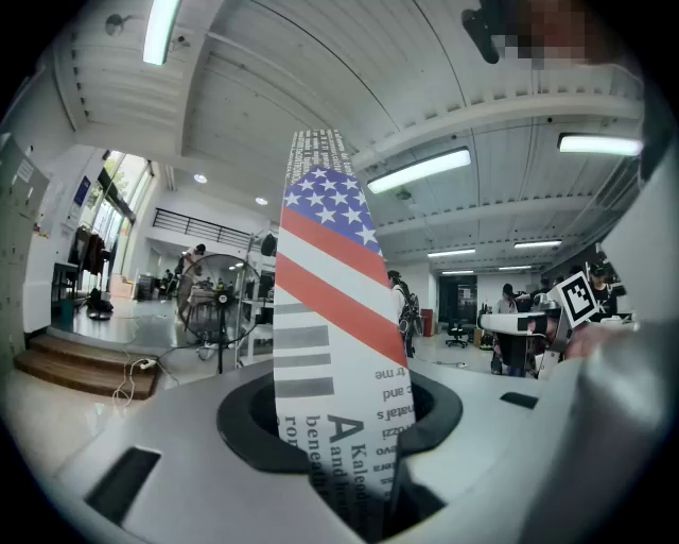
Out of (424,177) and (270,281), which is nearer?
(424,177)

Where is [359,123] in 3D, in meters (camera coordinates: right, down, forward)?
(0.207, -1.536, 1.297)

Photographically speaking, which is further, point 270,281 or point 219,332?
point 270,281

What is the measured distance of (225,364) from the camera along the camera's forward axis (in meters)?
1.724

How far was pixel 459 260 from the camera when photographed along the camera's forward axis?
5.111 metres

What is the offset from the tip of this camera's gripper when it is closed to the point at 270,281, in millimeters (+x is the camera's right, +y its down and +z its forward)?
(-1161, 96, 2435)

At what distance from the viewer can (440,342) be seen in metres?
4.161

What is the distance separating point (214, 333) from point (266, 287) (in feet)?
4.436

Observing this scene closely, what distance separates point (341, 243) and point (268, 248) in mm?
1903

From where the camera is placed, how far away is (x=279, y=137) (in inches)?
58.86

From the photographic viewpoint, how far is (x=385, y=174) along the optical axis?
5.294ft

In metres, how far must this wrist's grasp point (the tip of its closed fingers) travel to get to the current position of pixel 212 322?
1.559

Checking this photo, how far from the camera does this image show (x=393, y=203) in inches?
106.08

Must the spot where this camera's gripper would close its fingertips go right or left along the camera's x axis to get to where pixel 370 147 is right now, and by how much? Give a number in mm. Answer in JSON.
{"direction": "right", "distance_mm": 357}

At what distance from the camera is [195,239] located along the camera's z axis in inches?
201.37

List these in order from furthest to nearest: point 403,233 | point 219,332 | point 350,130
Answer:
point 403,233 > point 350,130 > point 219,332

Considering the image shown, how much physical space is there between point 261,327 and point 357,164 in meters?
2.455

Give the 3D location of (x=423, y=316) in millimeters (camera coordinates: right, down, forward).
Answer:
(2971, 1545, 5125)

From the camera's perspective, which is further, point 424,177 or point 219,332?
point 424,177

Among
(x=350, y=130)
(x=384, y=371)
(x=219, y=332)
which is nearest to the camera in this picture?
(x=384, y=371)

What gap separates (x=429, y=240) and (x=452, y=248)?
0.964 m

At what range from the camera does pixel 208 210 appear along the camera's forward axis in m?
5.448

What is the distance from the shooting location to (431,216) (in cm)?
281.9

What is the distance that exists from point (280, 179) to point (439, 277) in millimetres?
6403

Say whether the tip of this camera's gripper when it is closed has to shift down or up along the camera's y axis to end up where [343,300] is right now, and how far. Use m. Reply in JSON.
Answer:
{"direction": "up", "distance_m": 0.044}

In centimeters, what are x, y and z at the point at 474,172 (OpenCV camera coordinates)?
(185.6, -136.2, 158.4)

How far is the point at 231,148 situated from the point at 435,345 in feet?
19.581
